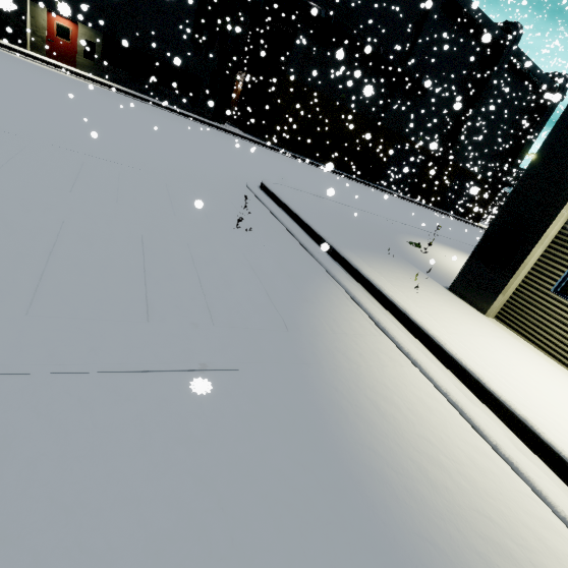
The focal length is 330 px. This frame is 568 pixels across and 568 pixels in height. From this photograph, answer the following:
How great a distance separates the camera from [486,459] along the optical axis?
108 inches

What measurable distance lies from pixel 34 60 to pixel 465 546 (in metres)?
25.7

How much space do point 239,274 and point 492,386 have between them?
10.5 ft

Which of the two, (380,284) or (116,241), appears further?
(380,284)

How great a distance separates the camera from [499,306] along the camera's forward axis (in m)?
5.66

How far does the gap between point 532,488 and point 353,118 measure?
31695 millimetres

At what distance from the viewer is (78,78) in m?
19.3

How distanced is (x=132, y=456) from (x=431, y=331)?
3.59 m

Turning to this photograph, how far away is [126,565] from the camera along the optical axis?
1.40 meters

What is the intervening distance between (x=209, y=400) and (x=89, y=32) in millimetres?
26672

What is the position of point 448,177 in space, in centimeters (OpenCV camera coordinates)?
(1874, -1201, 3669)

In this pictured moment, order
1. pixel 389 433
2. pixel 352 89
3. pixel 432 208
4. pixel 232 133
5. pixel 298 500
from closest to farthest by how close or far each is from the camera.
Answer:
pixel 298 500, pixel 389 433, pixel 232 133, pixel 352 89, pixel 432 208

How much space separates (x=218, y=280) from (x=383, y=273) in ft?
10.3

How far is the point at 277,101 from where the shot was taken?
85.4ft

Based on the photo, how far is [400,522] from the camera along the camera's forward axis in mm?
1961

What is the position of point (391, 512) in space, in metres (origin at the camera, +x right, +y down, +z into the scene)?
(0.69, 1.47, 2.00)

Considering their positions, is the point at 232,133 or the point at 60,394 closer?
the point at 60,394

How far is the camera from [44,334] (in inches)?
93.4

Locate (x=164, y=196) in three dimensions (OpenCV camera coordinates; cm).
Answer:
(-215, -156, 607)

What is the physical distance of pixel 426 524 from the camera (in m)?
2.01

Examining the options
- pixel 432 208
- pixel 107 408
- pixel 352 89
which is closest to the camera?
pixel 107 408

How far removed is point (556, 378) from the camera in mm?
4273

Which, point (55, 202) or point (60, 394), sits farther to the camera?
point (55, 202)
